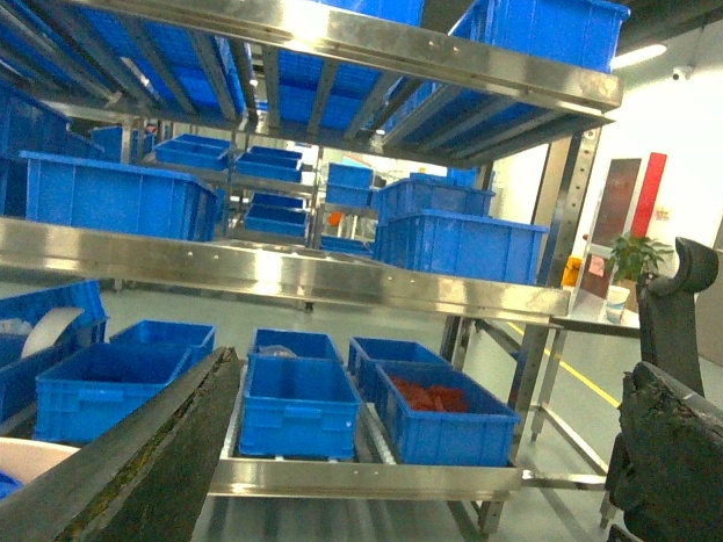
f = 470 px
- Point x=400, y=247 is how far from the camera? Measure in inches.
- 55.7 in
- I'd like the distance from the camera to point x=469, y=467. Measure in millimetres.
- 1374 mm
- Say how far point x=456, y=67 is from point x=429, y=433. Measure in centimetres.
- 99.8 cm
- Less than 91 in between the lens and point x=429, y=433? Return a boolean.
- true
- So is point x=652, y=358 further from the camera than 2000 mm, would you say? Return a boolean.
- false
